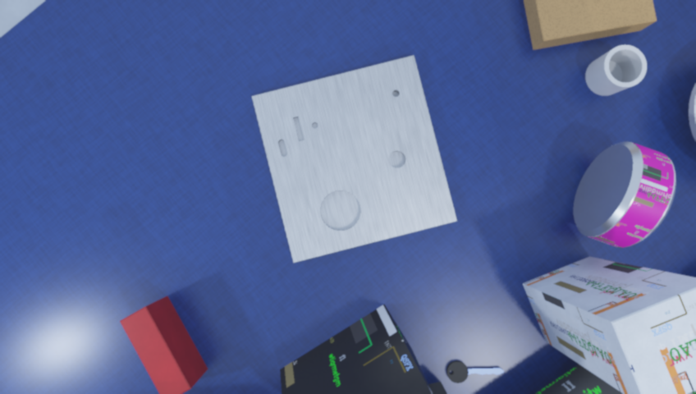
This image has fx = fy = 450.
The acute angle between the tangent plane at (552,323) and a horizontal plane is 90 deg.
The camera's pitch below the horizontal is 89 deg.
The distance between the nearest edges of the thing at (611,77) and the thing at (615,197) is 51 mm.
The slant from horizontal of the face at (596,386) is 54 deg.
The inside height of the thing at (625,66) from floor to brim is 27 mm.
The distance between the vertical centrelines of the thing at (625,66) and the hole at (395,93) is 199 mm.
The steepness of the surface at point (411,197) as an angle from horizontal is 0 deg.
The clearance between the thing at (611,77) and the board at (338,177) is 153 mm.
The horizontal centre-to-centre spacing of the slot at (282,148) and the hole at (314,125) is 36 mm.
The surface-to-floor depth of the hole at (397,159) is 7 mm.
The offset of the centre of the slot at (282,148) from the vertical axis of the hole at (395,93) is 116 mm.
